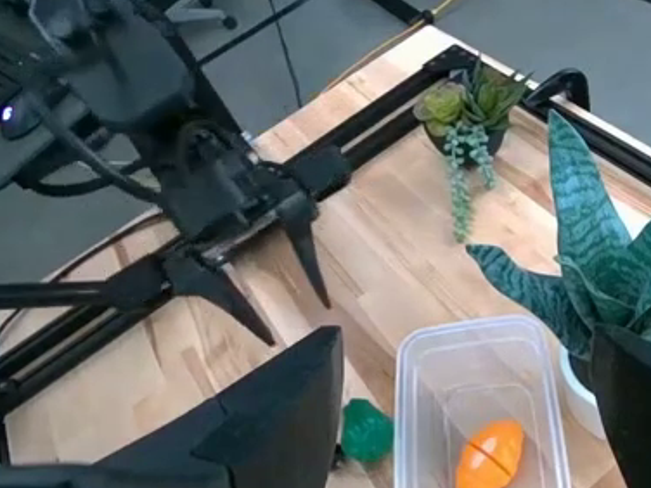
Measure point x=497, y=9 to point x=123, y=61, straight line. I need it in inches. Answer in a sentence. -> Measured in 3D, the distance from point x=497, y=9 to point x=123, y=61 is 93 inches.
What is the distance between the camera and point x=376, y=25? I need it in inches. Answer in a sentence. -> Relative to the camera, point x=376, y=25 sits at a depth of 103 inches.
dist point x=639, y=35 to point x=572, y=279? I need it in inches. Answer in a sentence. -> Point x=639, y=35 and point x=572, y=279 are 80 inches apart.
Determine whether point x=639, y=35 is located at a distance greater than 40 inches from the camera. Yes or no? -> yes
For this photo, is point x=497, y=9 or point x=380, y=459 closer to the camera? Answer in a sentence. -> From the camera's viewpoint, the closer of point x=497, y=9 and point x=380, y=459 is point x=380, y=459.
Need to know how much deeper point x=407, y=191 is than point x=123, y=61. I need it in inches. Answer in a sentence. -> The extra depth of point x=407, y=191 over point x=123, y=61 is 13 inches.
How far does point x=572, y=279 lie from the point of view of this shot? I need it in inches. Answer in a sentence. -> From the look of it, point x=572, y=279 is 14 inches from the camera.
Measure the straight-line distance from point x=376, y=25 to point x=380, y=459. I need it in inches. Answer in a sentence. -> Point x=376, y=25 and point x=380, y=459 are 96 inches apart.
